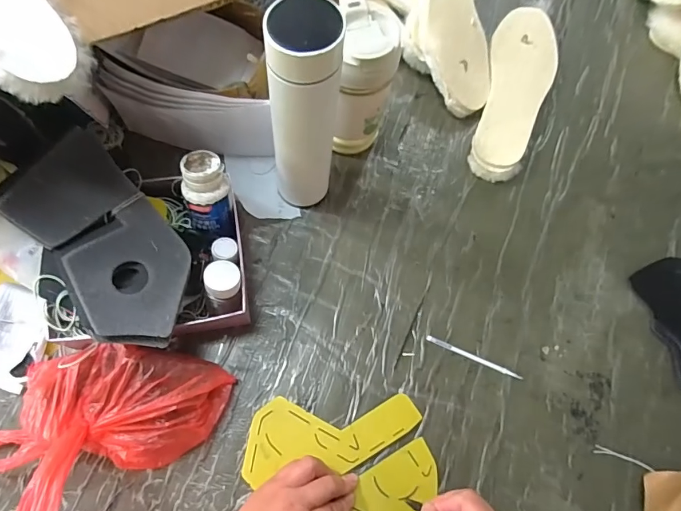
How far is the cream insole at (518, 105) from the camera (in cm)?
55.3
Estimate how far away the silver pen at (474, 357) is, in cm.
46.9
